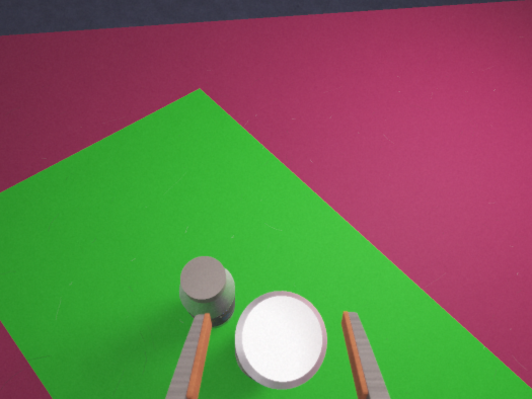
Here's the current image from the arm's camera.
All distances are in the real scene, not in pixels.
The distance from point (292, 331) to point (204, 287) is 68mm.
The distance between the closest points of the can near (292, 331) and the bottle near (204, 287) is 16mm.
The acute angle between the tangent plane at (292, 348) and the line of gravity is 90°.
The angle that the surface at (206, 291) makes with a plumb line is 90°.
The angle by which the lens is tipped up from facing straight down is 31°.
